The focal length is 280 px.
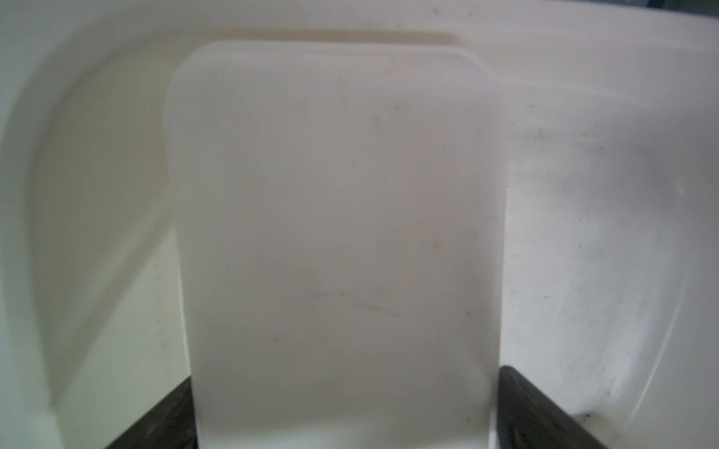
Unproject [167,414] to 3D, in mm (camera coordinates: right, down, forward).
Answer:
(-49, 46, 72)

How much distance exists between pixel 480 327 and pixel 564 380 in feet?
0.627

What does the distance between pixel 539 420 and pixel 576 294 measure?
16.4 cm

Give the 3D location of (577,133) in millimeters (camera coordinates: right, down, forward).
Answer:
(126, -49, 163)

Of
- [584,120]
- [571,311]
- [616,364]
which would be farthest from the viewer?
[616,364]

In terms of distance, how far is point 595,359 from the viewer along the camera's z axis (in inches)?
8.59

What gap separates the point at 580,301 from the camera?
200 millimetres

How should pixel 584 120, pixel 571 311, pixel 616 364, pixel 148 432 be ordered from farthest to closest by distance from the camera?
pixel 616 364 → pixel 571 311 → pixel 584 120 → pixel 148 432

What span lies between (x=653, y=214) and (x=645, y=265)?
0.117ft

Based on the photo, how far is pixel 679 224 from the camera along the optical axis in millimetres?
193

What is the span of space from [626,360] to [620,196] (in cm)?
13.1

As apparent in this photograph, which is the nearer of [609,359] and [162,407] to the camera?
[162,407]

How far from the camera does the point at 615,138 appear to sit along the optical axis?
16.6cm

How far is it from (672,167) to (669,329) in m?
0.123

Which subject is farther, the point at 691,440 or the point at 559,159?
the point at 691,440

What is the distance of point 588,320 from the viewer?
206 mm

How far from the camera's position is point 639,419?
0.232 m

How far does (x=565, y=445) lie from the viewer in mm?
64

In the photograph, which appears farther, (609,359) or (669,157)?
(609,359)

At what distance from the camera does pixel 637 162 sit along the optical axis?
17.4 cm

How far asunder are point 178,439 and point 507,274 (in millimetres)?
184

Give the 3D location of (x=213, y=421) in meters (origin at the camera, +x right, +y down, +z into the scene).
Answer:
(-0.045, 0.058, 0.088)

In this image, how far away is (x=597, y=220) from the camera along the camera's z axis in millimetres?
183
